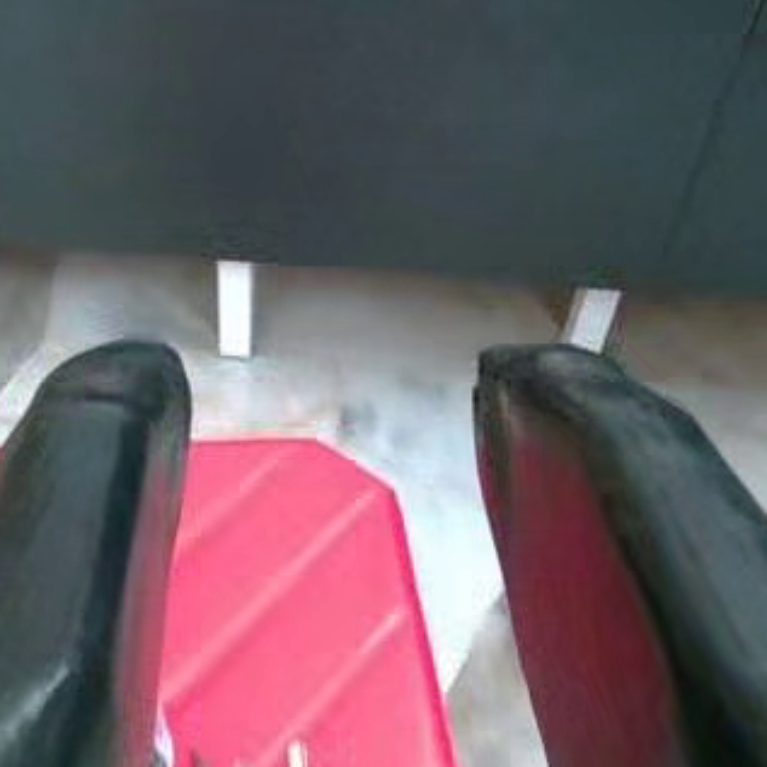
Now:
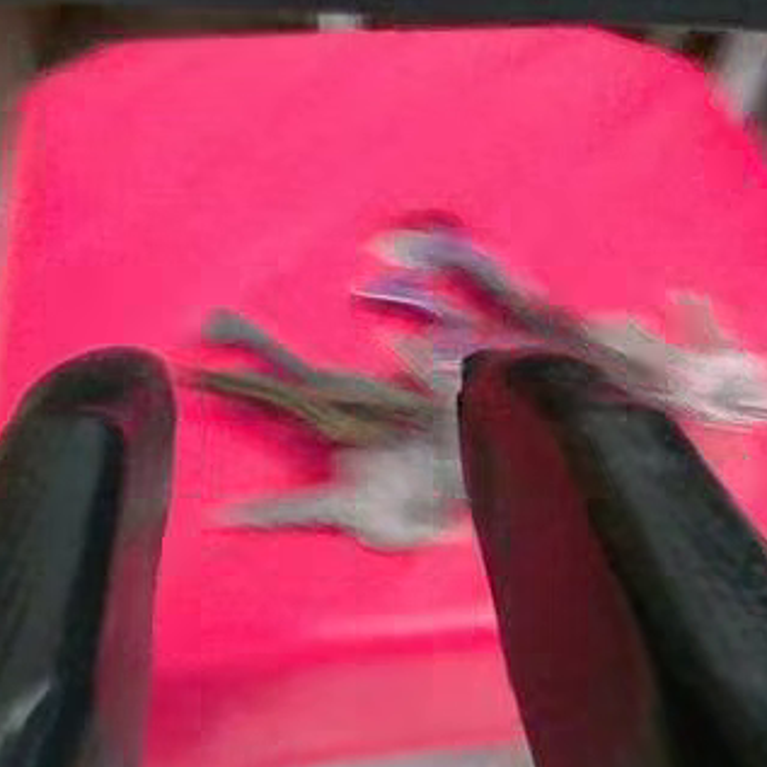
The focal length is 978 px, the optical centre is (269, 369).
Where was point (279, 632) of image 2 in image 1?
out of view
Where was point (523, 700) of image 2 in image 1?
on the gripper
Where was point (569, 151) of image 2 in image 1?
[261, 606]
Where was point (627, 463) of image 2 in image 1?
on the gripper
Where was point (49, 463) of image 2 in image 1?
on the gripper
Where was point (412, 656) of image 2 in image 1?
out of view
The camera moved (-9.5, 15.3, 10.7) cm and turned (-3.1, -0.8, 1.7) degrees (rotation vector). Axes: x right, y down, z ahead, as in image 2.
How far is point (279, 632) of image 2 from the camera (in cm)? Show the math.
Same point in image 1: out of view, so can't triangulate
Depth by eye ≈ 20.5 cm
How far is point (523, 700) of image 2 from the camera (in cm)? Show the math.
Same point in image 1: it moves with the camera, so can't triangulate
Depth by eye ≈ 8.3 cm
